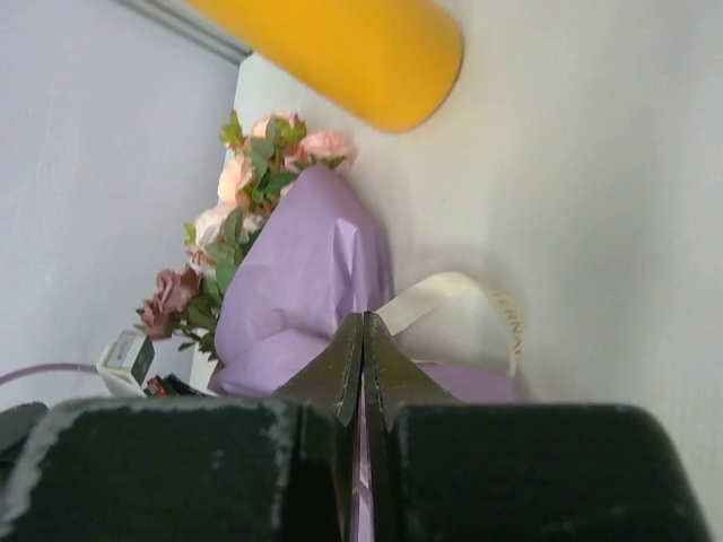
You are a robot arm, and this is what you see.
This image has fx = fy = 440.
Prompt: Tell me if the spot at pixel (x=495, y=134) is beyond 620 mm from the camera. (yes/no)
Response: no

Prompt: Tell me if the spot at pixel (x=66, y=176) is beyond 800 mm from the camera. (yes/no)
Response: no

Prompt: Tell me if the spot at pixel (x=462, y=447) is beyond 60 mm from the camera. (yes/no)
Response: no

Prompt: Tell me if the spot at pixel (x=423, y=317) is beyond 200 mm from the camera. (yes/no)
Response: yes

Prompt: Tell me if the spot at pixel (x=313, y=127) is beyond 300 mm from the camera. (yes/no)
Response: yes

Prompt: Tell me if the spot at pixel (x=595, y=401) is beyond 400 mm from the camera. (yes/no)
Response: no

